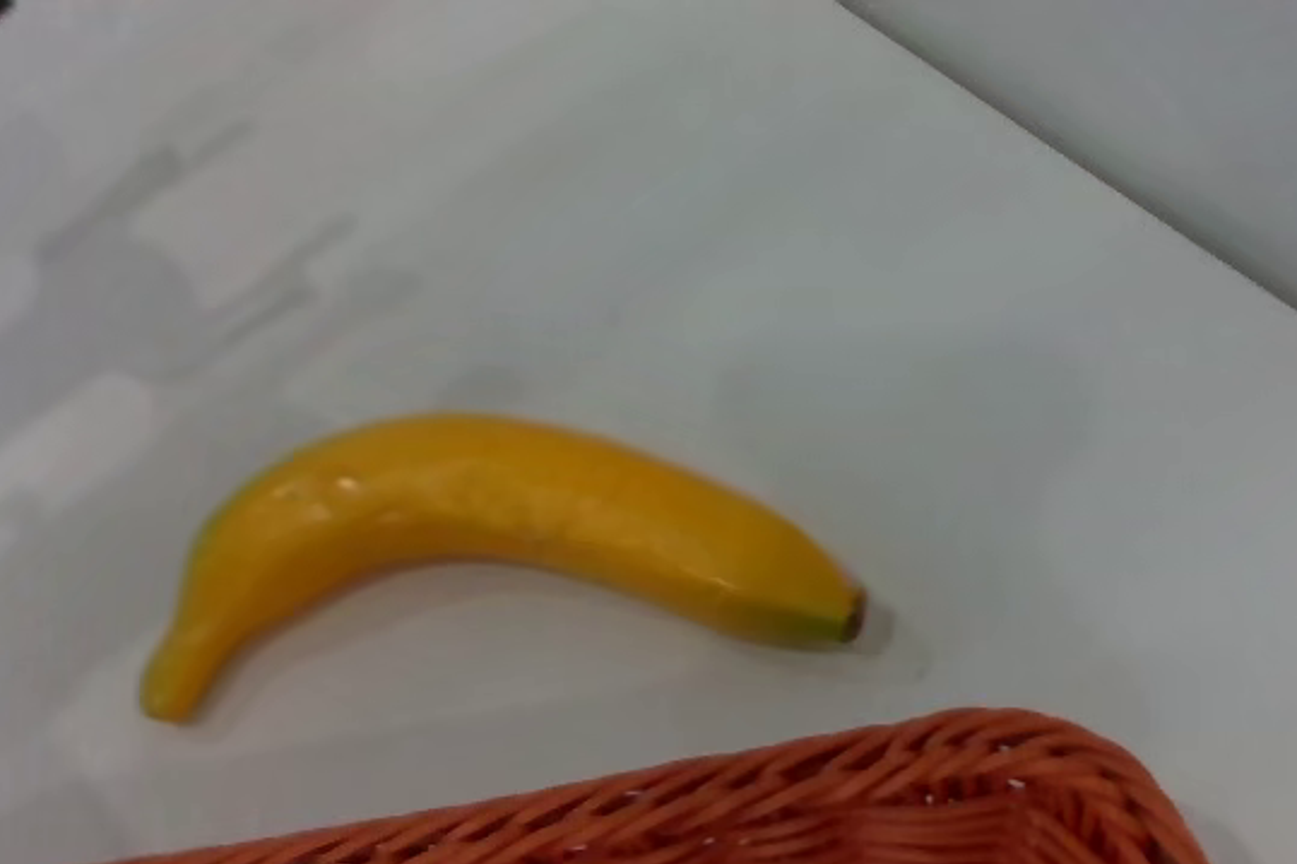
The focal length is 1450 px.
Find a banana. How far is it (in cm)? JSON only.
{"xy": [468, 518], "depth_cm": 38.4}
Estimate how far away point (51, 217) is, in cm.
50.2
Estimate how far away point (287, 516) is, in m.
0.386
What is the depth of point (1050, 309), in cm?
42.9
